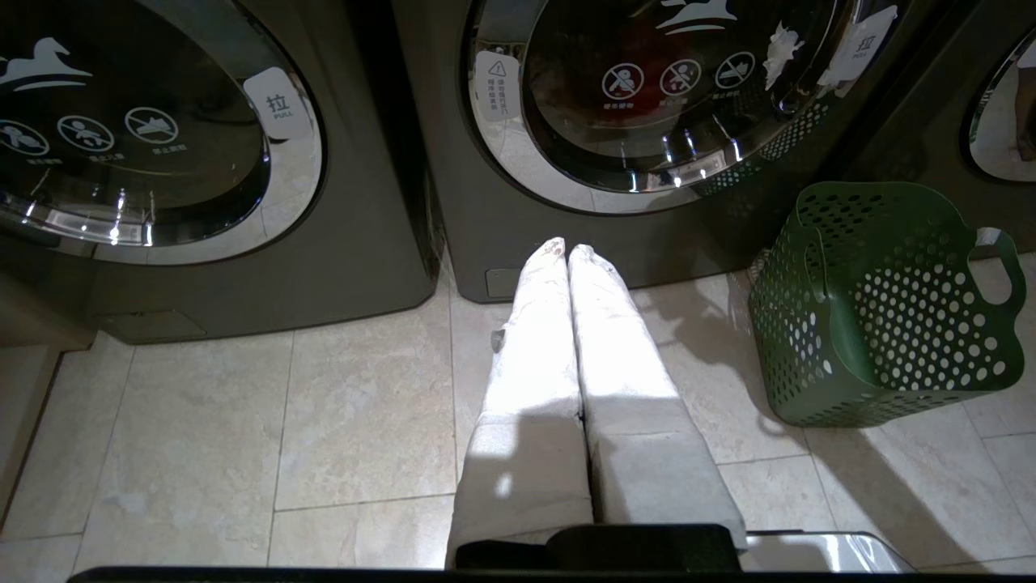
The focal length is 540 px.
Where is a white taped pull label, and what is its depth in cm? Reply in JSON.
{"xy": [498, 98], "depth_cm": 66.7}
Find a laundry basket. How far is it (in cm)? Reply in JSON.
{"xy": [886, 341], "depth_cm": 99.2}
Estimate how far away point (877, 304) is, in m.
1.024
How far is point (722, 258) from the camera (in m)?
1.093
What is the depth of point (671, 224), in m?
0.953
